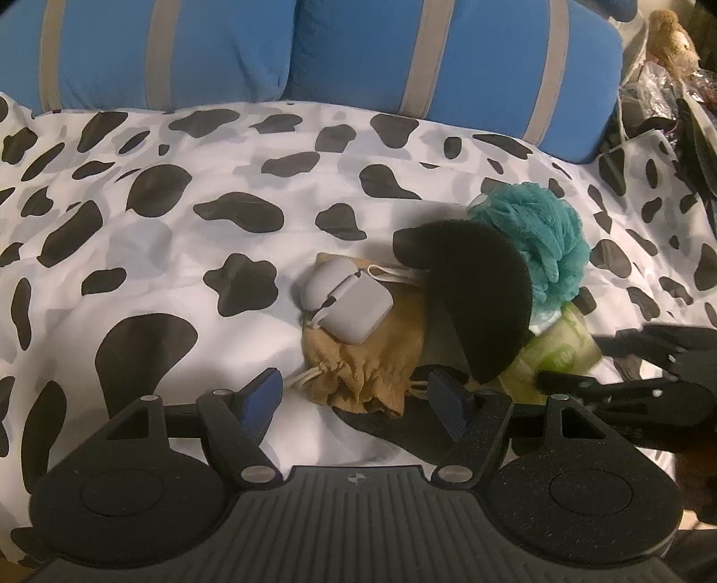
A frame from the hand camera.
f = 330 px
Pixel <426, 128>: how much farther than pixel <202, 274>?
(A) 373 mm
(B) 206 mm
B
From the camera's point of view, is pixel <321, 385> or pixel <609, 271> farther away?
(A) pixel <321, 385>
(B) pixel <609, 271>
B
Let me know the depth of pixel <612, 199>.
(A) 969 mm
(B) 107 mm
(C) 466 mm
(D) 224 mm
C
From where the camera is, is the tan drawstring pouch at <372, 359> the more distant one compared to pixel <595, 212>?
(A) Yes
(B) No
B
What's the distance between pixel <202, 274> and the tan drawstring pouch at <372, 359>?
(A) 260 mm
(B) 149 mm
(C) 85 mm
B
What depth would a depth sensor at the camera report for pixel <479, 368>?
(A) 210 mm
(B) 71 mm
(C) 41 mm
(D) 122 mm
A
